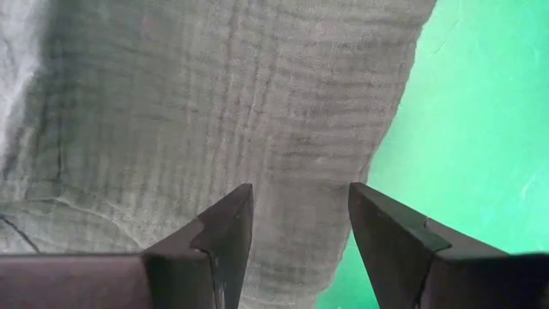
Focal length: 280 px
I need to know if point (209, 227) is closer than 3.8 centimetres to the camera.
nope
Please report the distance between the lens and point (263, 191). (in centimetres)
~12.1 centimetres
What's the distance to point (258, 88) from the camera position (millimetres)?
~112 millimetres
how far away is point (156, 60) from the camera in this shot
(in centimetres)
~11.2 centimetres
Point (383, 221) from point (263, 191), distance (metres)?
~0.056 metres
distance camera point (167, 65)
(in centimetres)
~11.2 centimetres
